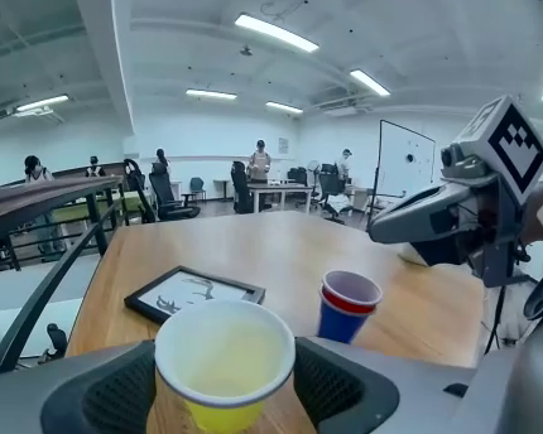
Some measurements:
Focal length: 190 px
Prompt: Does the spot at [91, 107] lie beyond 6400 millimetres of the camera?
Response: No

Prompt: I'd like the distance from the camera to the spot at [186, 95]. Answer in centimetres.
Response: 473.5 centimetres

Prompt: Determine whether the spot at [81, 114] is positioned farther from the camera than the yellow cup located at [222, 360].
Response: Yes

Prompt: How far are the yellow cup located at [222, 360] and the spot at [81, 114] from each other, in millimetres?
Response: 6238 millimetres

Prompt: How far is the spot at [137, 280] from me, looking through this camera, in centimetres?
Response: 31.1 centimetres

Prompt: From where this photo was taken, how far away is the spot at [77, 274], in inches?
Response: 63.9 inches

